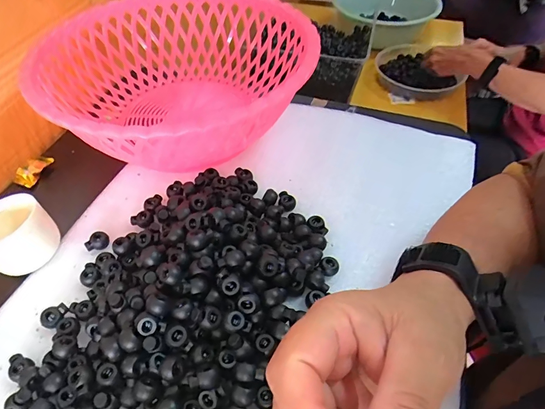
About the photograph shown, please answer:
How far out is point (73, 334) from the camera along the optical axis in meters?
0.277

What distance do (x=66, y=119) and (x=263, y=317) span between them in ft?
0.769

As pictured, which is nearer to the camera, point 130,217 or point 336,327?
point 336,327

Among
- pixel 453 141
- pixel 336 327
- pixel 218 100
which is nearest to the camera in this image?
pixel 336 327

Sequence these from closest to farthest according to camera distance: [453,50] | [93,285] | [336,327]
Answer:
[336,327] → [93,285] → [453,50]

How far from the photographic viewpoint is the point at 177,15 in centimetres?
51.8

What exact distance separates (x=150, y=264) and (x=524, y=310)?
9.87 inches

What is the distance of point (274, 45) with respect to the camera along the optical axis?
0.485 metres

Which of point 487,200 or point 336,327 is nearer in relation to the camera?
point 336,327

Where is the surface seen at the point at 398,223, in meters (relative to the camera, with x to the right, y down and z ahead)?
(0.127, 0.020, 0.381)

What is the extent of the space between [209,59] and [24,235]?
342 mm

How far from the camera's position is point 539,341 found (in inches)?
7.28

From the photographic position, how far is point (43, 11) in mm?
427

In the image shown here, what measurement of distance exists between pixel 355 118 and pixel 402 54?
76.6 centimetres

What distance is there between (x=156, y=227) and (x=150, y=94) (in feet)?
0.813

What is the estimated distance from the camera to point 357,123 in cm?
47.3

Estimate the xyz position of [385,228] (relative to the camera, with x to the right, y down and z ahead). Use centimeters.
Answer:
(11.3, 2.6, 37.7)

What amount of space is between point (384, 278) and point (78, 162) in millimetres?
380

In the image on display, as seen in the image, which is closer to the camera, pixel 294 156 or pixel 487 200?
pixel 487 200

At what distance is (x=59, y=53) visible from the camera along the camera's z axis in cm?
43.1

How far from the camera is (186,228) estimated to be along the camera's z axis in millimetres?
313

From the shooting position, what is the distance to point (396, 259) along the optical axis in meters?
0.350

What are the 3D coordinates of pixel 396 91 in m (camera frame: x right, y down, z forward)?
(0.309, -0.279, 0.977)
